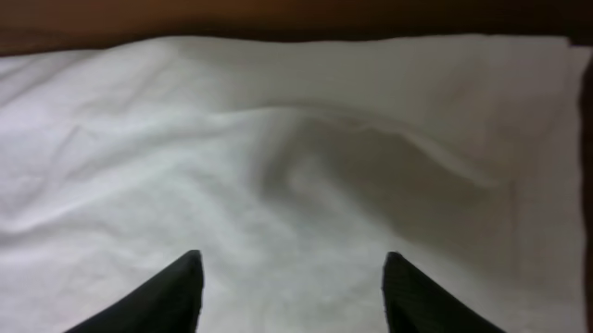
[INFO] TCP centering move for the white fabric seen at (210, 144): left: 35 mm / up: 26 mm
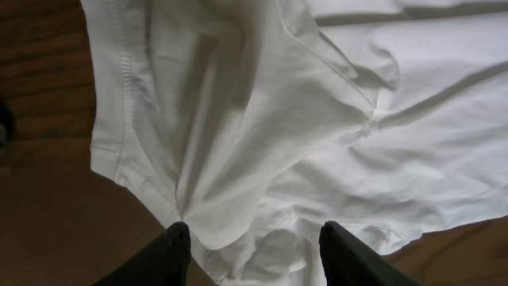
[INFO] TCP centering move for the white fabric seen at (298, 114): right: 28 mm / up: 16 mm
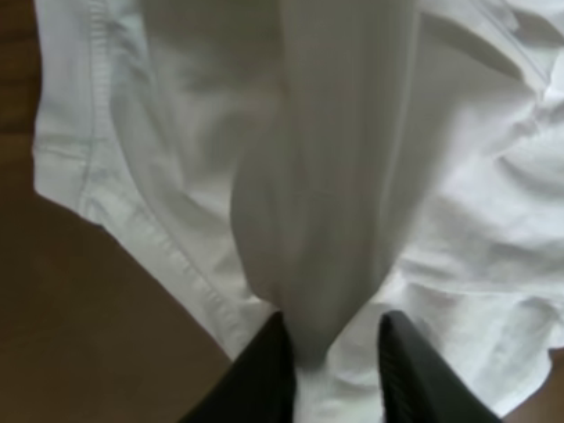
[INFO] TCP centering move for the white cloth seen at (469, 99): right: 51 mm / up: 21 mm
